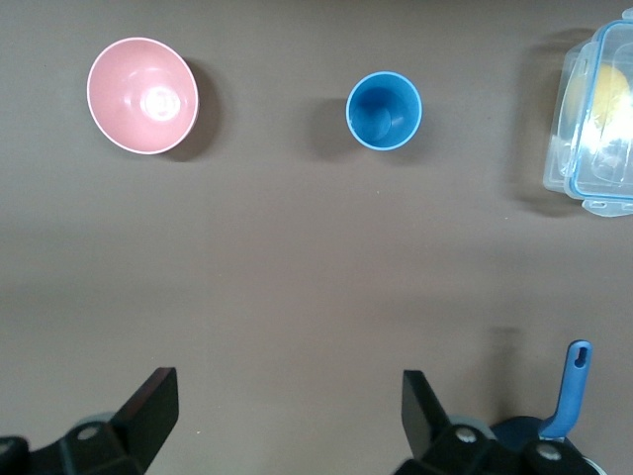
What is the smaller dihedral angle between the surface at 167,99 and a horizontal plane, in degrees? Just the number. 4
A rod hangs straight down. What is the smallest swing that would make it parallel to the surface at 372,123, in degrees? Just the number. 86
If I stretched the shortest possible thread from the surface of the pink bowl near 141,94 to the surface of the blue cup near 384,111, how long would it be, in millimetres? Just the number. 184
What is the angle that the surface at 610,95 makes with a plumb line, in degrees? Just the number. 80
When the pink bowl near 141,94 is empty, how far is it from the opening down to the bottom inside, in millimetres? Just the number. 42
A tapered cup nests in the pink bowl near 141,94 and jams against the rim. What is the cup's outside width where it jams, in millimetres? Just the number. 122
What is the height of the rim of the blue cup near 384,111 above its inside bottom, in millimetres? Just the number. 100
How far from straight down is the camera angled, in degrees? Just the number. 11
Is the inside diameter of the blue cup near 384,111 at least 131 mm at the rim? no
